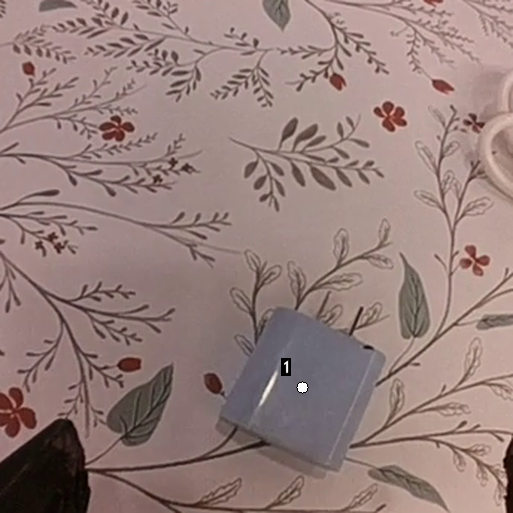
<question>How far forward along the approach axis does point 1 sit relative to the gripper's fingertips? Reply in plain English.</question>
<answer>Roughly 4.9 centimeters ahead of the tips.</answer>
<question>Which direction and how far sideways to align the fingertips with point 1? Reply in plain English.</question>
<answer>Looks like 0.2 centimeters right.</answer>
